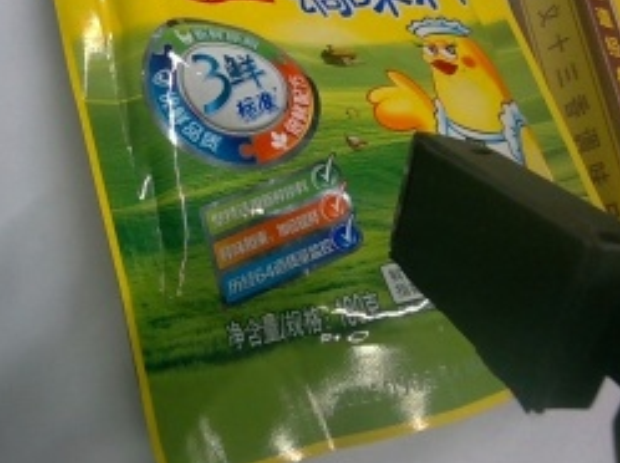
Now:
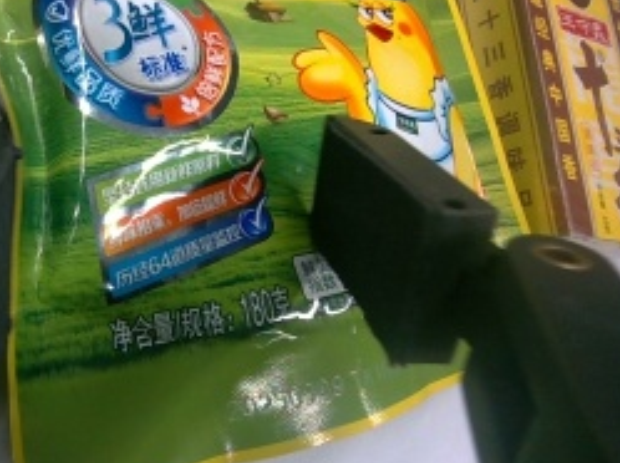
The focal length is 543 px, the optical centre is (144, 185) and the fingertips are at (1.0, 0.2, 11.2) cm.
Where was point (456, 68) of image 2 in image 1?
[526, 91]
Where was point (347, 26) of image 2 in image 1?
[413, 64]
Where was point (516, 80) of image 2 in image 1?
[592, 98]
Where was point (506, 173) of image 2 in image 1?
[590, 187]
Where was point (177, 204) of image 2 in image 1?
[276, 224]
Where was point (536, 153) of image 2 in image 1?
[619, 166]
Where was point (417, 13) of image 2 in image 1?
[479, 46]
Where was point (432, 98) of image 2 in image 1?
[501, 121]
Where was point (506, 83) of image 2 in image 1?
[582, 101]
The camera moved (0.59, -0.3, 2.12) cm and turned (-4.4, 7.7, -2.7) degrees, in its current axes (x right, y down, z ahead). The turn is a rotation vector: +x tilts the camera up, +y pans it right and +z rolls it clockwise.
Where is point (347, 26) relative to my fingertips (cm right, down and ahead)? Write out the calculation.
Match in image 1: (413, 64)
Lens distortion: small
With the camera's turn undone = (413, 64) rotated by (4.4, -7.7, 2.7) degrees = (337, 38)
Shift in y = 38 − 26 = 12 px
Pixels from centre = 38 − 185 = -147 px
Depth = (focal length × move down − pixels from centre × move ahead) ÷ shift = (543 × (-0.3) − (-147) × 2.12) ÷ 12 = (-162.9 − (-311.64)) ÷ 12 = 148.74 ÷ 12 = 12.4 cm
Right of the camera = (x − centre x) × depth ÷ focal length = (347 − 144) × 12.4 ÷ 543 = 4.6 cm
Down from the camera = (y − centre y) × depth ÷ focal length = (26 − 185) × 12.4 ÷ 543 = -3.6 cm
Offset = (right, down, depth) − fingertips = (4.6, -3.6, 12.4) − (1.0, 0.2, 11.2) = (3.6, -3.8, 1.2) cm
Between the fingers? no
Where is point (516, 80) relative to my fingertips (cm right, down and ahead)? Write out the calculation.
Match in image 1: (592, 98)
Lens distortion: small
With the camera's turn undone = (592, 98) rotated by (4.4, -7.7, 2.7) degrees = (490, 83)
Shift in x = 490 − 516 = -26 px
Pixels from centre = 490 − 144 = 346 px
Depth = (focal length × move right − pixels from centre × move ahead) ÷ shift = (543 × 0.59 − 346 × 2.12) ÷ (-26) = (320.37 − 733.52) ÷ (-26) = -413.15 ÷ (-26) = 15.9 cm
Right of the camera = (x − centre x) × depth ÷ focal length = (516 − 144) × 15.9 ÷ 543 = 10.9 cm
Down from the camera = (y − centre y) × depth ÷ focal length = (80 − 185) × 15.9 ÷ 543 = -3.1 cm
Offset = (right, down, depth) − fingertips = (10.9, -3.1, 15.9) − (1.0, 0.2, 11.2) = (9.9, -3.3, 4.7) cm
Between the fingers? no
